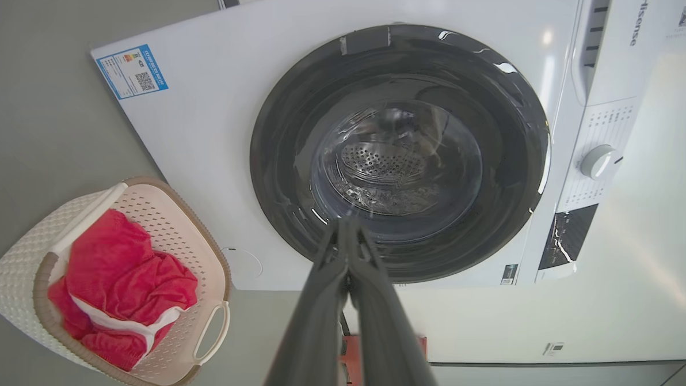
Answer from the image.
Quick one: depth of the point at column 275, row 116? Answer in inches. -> 17.3 in
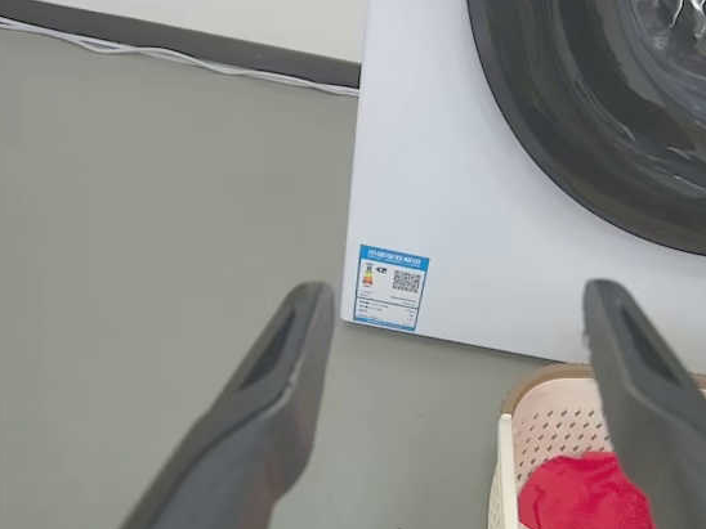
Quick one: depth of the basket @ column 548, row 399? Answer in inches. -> 20.3 in
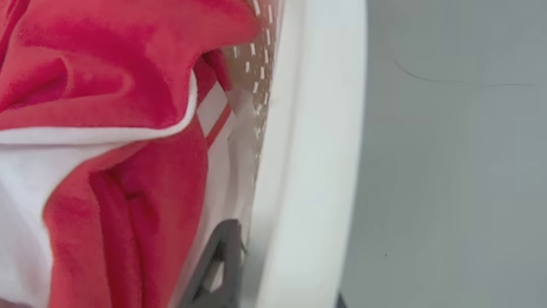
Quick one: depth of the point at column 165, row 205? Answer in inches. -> 6.1 in
